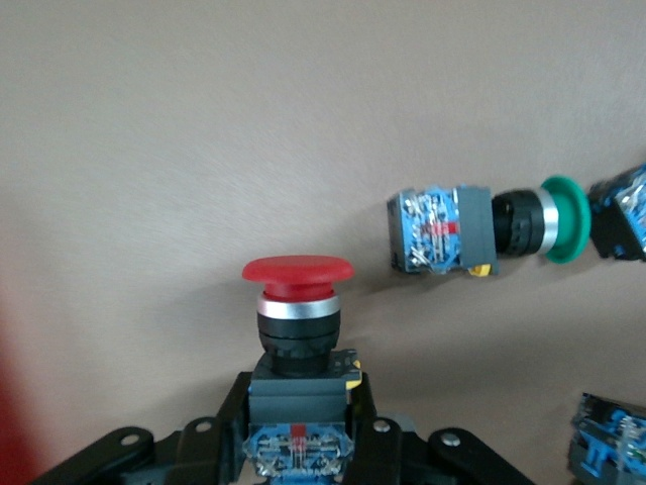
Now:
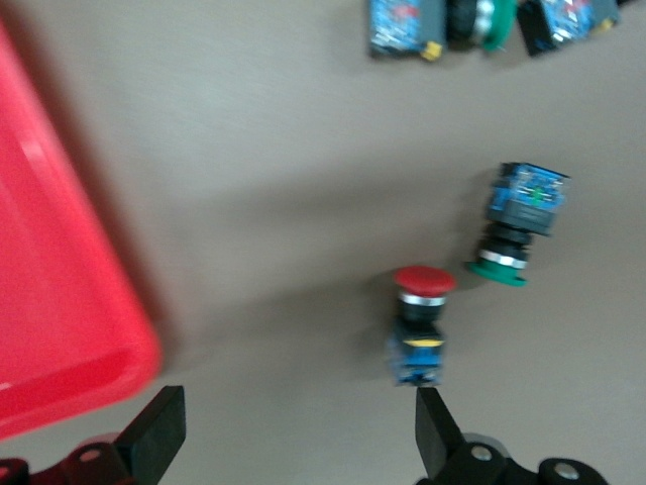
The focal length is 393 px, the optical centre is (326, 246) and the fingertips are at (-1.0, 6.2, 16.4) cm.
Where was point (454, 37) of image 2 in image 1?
[507, 251]
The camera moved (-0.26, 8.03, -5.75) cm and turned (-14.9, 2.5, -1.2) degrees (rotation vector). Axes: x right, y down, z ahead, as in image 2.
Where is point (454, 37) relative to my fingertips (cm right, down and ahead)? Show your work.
In image 1: (507, 251)
Lens distortion: small
Corrected for the turn = (507, 251) rotated by (14.9, -2.5, 1.2) degrees = (492, 151)
Parallax in y = 151 - 37 = 114 px
Pixels from centre = 151 - 246 = -95 px
Depth = (focal length * move down - pixels from centre * move ahead) / parallax = (393 * 8.03 - (-95) * (-5.75)) / 114 = (3155.79 - 546.25) / 114 = 2609.54 / 114 = 22.9 cm
Right of the camera ≈ 7.6 cm
Down from the camera ≈ -12.3 cm
Offset = (right, down, depth) - fingertips = (7.6, -12.3, 22.9) - (-1.0, 6.2, 16.4) = (8.6, -18.5, 6.5) cm
Would closing now pinch that exact spot? no
